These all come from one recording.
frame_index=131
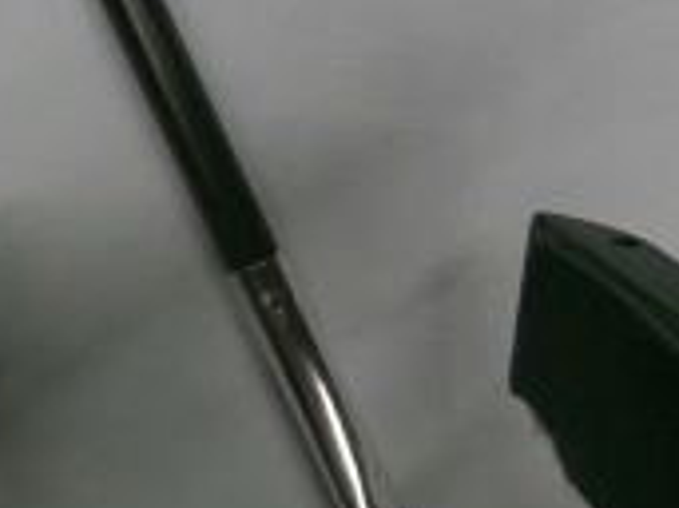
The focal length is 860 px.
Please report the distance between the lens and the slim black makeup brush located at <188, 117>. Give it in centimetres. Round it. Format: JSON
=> {"result_cm": 11}
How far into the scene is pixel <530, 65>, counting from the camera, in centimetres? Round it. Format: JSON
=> {"result_cm": 13}
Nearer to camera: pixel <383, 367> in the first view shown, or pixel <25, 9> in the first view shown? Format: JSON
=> {"result": "pixel <25, 9> in the first view shown"}
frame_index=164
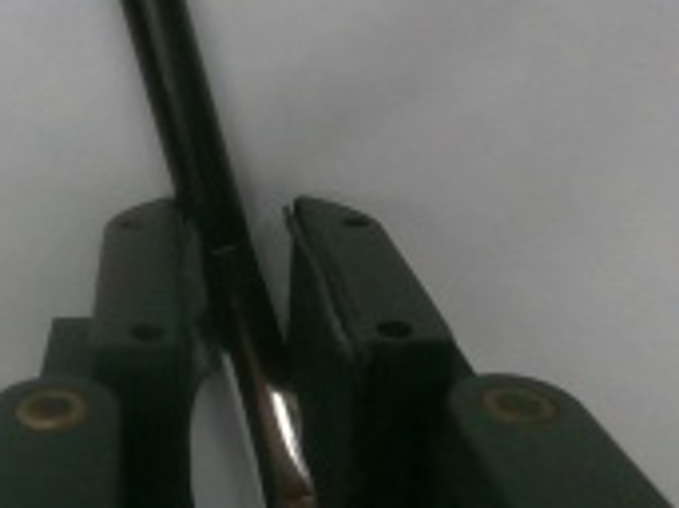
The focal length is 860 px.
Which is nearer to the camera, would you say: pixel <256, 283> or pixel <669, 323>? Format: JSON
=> {"result": "pixel <256, 283>"}
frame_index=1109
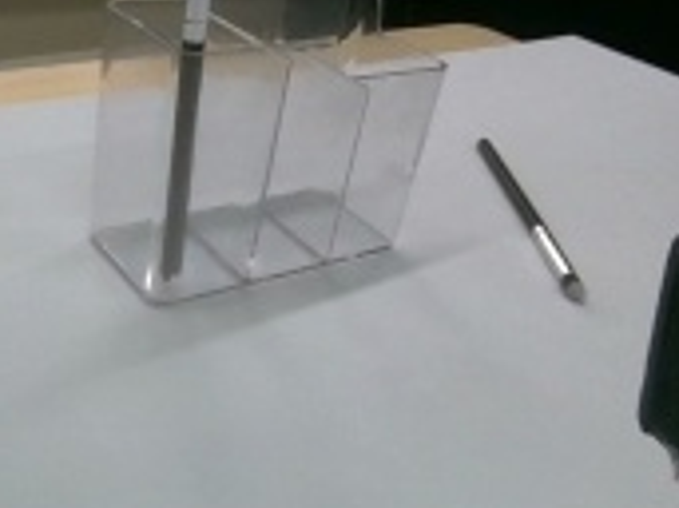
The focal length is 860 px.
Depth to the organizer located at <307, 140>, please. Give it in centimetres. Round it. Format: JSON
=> {"result_cm": 32}
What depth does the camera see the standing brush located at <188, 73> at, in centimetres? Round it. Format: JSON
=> {"result_cm": 27}
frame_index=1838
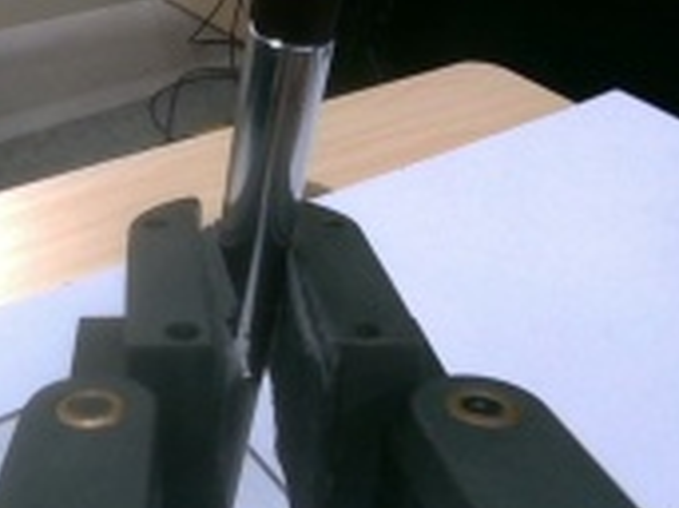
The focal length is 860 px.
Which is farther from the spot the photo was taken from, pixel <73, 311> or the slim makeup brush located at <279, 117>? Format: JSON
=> {"result": "pixel <73, 311>"}
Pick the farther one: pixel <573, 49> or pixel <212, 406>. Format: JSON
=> {"result": "pixel <573, 49>"}
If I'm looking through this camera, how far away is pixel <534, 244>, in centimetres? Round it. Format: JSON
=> {"result_cm": 44}
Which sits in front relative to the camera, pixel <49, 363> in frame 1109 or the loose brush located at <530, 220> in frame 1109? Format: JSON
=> {"result": "pixel <49, 363> in frame 1109"}
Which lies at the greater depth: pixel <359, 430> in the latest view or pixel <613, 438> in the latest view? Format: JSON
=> {"result": "pixel <613, 438> in the latest view"}
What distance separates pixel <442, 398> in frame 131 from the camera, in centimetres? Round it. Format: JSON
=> {"result_cm": 13}
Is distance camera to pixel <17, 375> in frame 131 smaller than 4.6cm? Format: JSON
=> {"result": false}
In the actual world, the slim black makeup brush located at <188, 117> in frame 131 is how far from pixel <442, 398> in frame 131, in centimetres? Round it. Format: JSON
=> {"result_cm": 5}
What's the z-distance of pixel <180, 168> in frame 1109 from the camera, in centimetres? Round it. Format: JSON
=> {"result_cm": 29}
